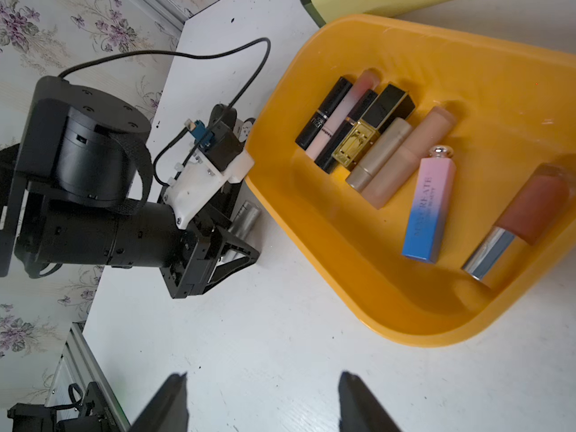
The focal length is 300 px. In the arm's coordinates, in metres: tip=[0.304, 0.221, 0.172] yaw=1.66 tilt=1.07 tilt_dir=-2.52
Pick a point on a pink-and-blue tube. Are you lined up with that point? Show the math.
Pink-and-blue tube: pixel (428, 208)
Where the gripper would land if lowered vertically: (423, 371)
Error right in the picture ~ 0.029 m
Error up in the picture ~ 0.099 m
Picture right, in the arm's axes = (cos(yaw), sin(yaw)) = (cos(1.66), sin(1.66)) = (-0.089, 0.996)
Picture up, in the arm's axes = (-sin(yaw), cos(yaw)) = (-0.996, -0.089)
Move = error right * picture right + error up * picture up = 0.029 * (-0.089, 0.996) + 0.099 * (-0.996, -0.089) = (-0.101, 0.020) m
Target = tip + move = (0.304, 0.221) + (-0.101, 0.020) = (0.203, 0.241) m
Distance to move = sqrt((-0.101)**2 + 0.020**2) = 0.103 m
Lined up (within 0.02 m)? 0.103 >= 0.02, so no
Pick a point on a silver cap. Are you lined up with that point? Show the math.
Silver cap: pixel (489, 253)
Where the gripper would land if lowered vertically: (423, 371)
Error right in the picture ~ 0.056 m
Error up in the picture ~ 0.063 m
Picture right, in the arm's axes = (cos(yaw), sin(yaw)) = (cos(1.66), sin(1.66)) = (-0.089, 0.996)
Picture up, in the arm's axes = (-sin(yaw), cos(yaw)) = (-0.996, -0.089)
Move = error right * picture right + error up * picture up = 0.056 * (-0.089, 0.996) + 0.063 * (-0.996, -0.089) = (-0.068, 0.050) m
Target = tip + move = (0.304, 0.221) + (-0.068, 0.050) = (0.236, 0.271) m
Distance to move = sqrt((-0.068)**2 + 0.050**2) = 0.084 m
Lined up (within 0.02 m)? 0.084 >= 0.02, so no
